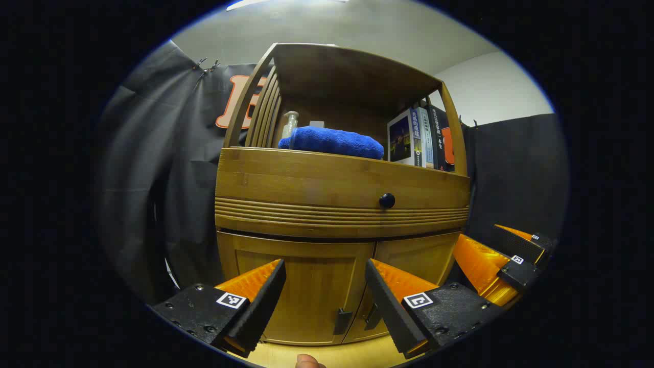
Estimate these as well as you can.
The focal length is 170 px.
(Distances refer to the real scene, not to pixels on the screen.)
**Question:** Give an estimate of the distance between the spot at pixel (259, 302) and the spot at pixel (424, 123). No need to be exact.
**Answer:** ~59 centimetres

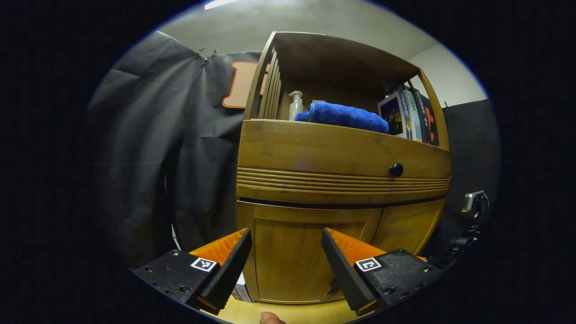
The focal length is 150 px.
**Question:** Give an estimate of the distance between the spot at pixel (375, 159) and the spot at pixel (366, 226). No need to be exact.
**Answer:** ~15 centimetres

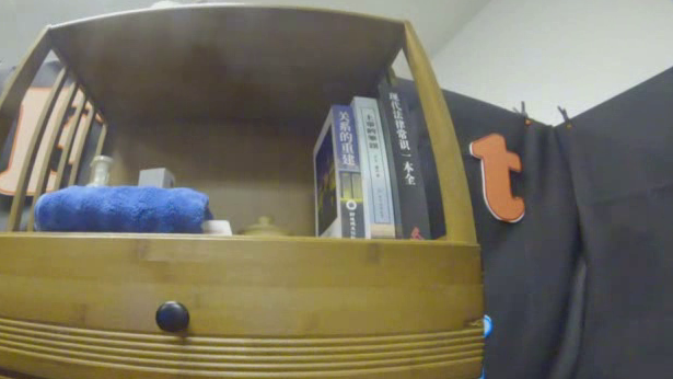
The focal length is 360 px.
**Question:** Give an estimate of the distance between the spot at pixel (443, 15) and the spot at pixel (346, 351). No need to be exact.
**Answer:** ~253 centimetres

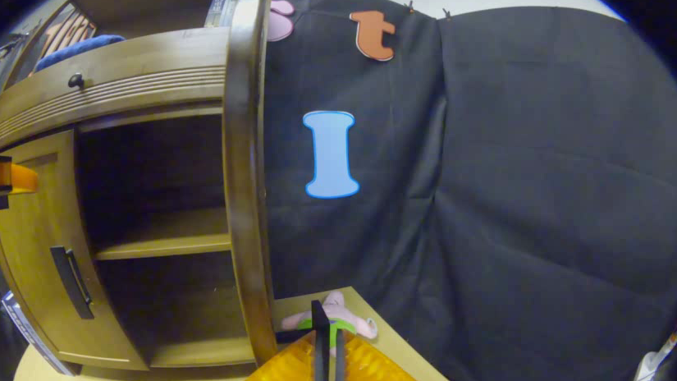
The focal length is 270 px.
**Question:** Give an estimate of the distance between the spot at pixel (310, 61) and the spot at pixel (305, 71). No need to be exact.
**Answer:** ~5 centimetres

